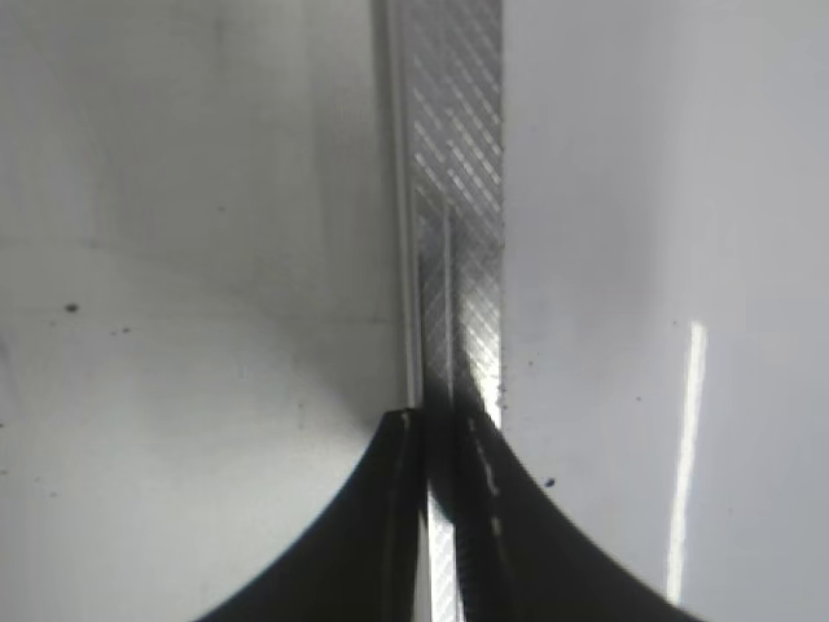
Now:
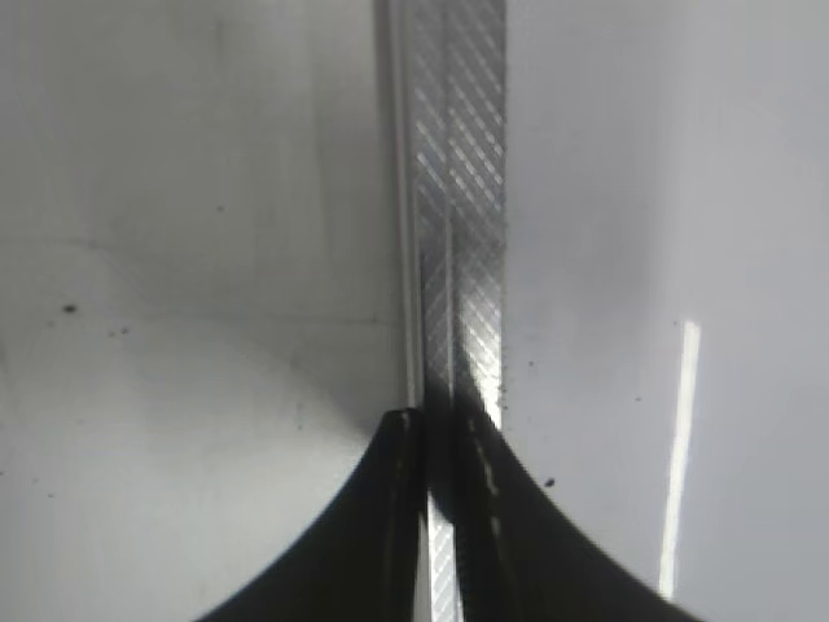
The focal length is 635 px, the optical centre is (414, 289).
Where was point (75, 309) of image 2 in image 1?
[77, 308]
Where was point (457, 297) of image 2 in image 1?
[456, 297]
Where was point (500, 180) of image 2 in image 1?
[498, 180]
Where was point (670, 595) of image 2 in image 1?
[675, 597]
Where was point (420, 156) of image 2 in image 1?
[418, 156]
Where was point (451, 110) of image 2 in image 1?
[449, 111]
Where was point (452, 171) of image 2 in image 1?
[450, 171]
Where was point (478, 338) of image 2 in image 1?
[477, 338]
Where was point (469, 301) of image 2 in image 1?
[468, 301]
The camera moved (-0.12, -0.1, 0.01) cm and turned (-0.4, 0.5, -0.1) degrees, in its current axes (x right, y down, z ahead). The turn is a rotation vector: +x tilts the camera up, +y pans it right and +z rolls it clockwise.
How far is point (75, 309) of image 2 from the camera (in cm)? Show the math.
Match in image 1: (77, 308)
Lens distortion: small
Corrected for the turn = (77, 308) rotated by (0.4, -0.5, 0.1) degrees = (70, 303)
Parallax in y = 303 - 309 = -6 px, too small to triangulate
Estimated depth ≈ 11.2 cm
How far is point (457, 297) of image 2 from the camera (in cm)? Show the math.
Match in image 1: (456, 297)
Lens distortion: small
Corrected for the turn = (456, 297) rotated by (0.4, -0.5, 0.1) degrees = (450, 293)
Parallax in x = 450 - 457 = -7 px, too small to triangulate
Estimated depth ≈ 11.8 cm
